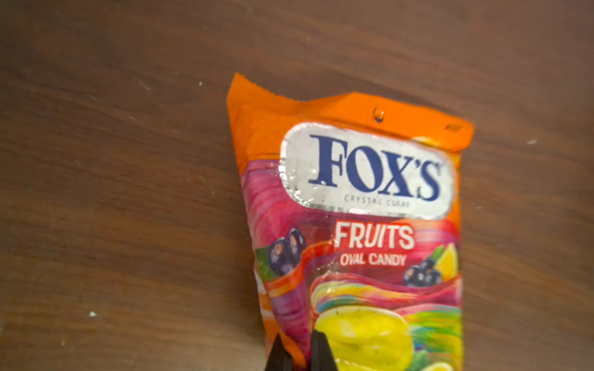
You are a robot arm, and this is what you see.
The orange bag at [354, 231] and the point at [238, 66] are 10.8 cm apart.
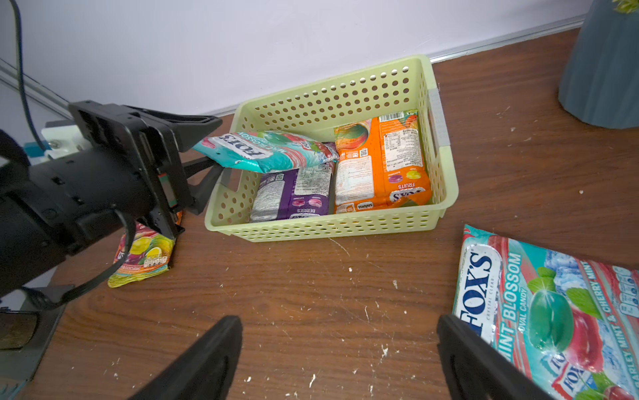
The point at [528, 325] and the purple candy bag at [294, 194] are 28.6 cm apart.
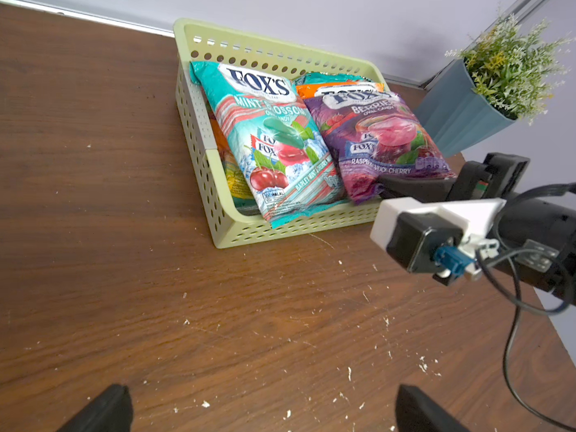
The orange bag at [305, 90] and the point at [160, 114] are 17.7 cm apart.
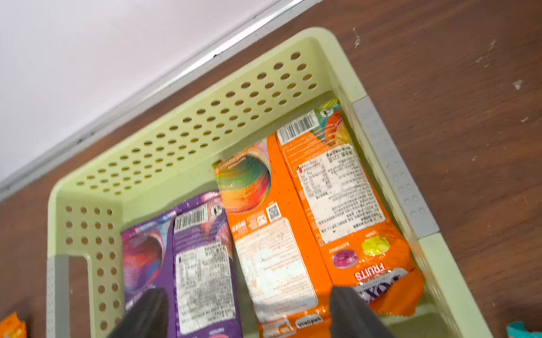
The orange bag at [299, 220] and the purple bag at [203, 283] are 9.4 cm apart.
